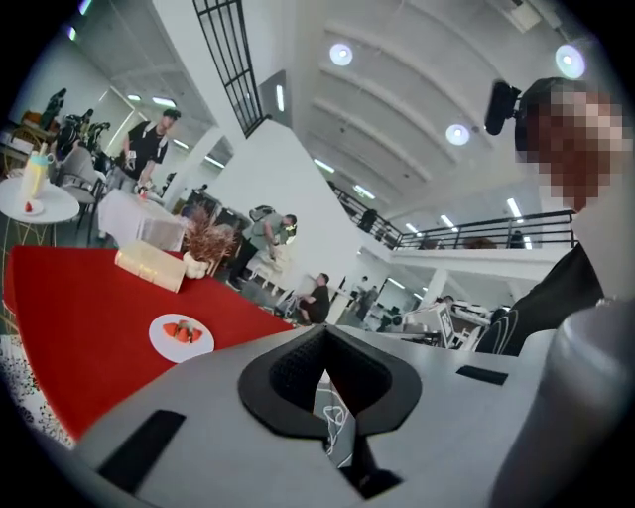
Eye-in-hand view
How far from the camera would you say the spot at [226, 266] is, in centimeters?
Around 242.0 centimeters.
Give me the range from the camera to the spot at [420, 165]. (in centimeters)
Around 401.4 centimeters.
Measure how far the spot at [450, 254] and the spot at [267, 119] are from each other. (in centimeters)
Around 566.4 centimeters.
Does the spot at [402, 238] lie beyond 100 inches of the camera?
Yes.
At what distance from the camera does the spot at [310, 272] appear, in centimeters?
Around 319.9 centimeters.
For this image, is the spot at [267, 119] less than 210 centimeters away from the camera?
No.
